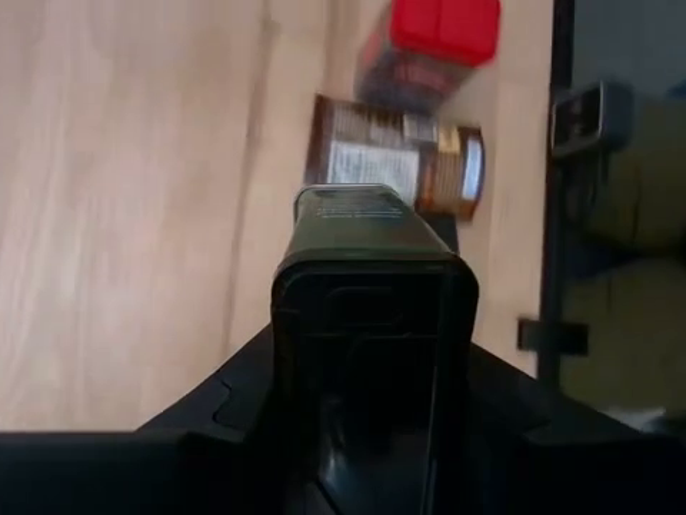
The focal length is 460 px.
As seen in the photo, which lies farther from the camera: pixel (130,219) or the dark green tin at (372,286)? pixel (130,219)
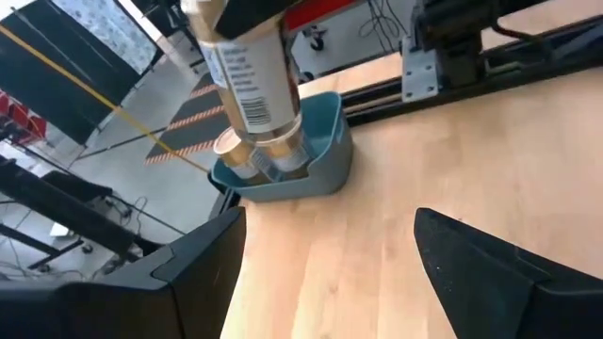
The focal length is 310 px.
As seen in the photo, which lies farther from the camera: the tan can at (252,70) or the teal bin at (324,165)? the teal bin
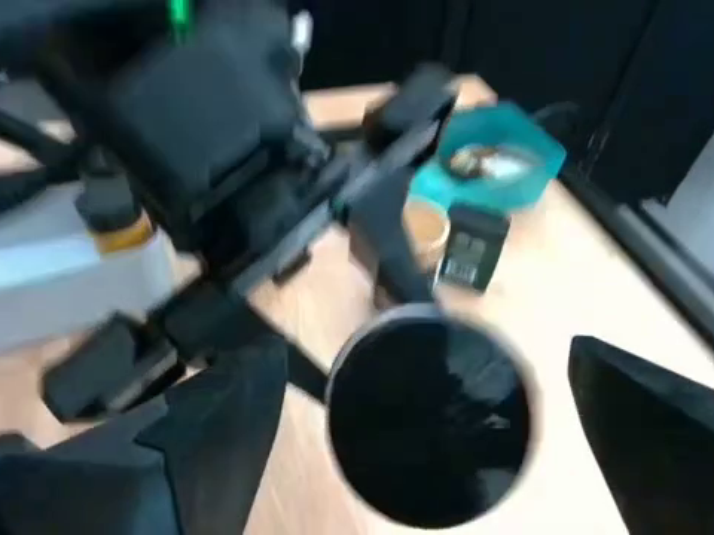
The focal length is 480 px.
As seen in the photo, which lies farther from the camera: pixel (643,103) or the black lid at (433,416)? pixel (643,103)
